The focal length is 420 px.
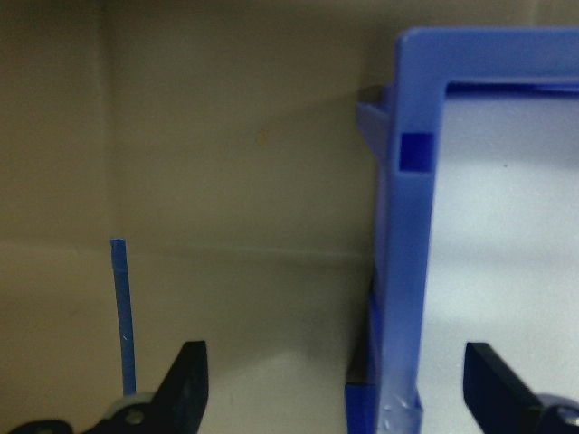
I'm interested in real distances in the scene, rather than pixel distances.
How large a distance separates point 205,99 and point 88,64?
0.070 m

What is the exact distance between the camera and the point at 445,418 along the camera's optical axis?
28.7 centimetres

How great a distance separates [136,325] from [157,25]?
190 mm

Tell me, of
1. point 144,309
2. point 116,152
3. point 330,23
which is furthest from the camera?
point 144,309

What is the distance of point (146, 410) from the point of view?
10.7 centimetres

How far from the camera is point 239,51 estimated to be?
231 millimetres

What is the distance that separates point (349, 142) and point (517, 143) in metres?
0.093

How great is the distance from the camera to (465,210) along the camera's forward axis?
9.65 inches

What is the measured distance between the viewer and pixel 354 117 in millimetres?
236

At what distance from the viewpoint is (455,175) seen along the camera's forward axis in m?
0.240

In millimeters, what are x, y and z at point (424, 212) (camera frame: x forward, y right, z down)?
(114, 36, -1)

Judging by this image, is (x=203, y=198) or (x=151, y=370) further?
(x=151, y=370)

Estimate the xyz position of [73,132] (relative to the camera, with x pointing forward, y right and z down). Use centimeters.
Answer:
(25.1, -13.2, -5.1)

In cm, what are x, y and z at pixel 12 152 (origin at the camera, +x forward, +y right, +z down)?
(25.8, -17.4, -4.0)

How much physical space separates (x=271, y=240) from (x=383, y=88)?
0.110m

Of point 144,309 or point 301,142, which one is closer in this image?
point 301,142

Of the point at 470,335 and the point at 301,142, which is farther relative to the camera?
the point at 470,335

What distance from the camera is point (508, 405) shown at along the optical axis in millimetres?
109

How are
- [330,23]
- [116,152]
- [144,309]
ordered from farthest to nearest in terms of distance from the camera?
[144,309] → [116,152] → [330,23]

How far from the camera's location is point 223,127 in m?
0.243

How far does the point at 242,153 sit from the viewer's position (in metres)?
0.247

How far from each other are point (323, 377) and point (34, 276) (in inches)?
8.12

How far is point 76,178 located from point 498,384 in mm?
249
